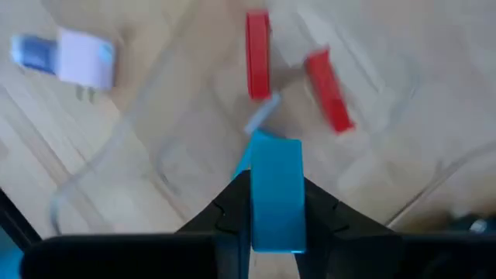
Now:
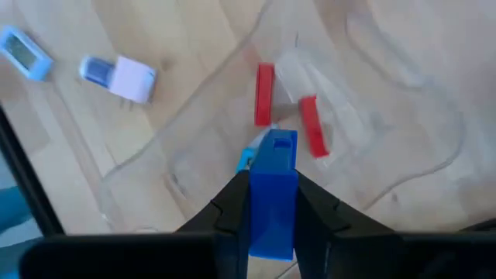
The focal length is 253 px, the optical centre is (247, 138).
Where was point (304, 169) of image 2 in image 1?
[320, 146]
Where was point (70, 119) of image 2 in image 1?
[24, 120]
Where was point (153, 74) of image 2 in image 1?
[110, 49]
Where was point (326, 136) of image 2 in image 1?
[346, 100]
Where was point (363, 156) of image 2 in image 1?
[396, 121]
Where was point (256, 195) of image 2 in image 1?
moved
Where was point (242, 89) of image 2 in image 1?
[229, 52]
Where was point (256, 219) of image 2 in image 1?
moved
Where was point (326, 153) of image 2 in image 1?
[351, 124]
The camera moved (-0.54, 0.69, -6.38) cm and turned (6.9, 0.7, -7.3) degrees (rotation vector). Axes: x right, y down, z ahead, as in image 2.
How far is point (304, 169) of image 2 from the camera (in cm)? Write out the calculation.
Match in image 1: (320, 146)
Lens distortion: small
Without the rotation = (320, 146) rotated by (-6.9, -0.7, 7.3) degrees = (314, 186)
Shift in y = 186 - 169 = 17 px
Pixels from centre = 186 - 138 = 48 px
Depth = (focal length · move down - pixels from centre · move ahead) / shift = (253 · 0.69 - 48 · (-6.38)) / 17 = (174.57 - (-306.24)) / 17 = 480.81 / 17 = 28.3 cm
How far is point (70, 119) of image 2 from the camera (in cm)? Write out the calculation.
Match in image 1: (24, 120)
Lens distortion: small
Without the rotation = (24, 120) rotated by (-6.9, -0.7, 7.3) degrees = (22, 122)
Shift in x = 22 - 70 = -48 px
Pixels from centre = 22 - 247 = -225 px
Depth = (focal length · move right - pixels from centre · move ahead) / shift = (253 · (-0.54) - (-225) · (-6.38)) / (-48) = (-136.62 - 1435.5) / (-48) = -1572.12 / (-48) = 32.8 cm
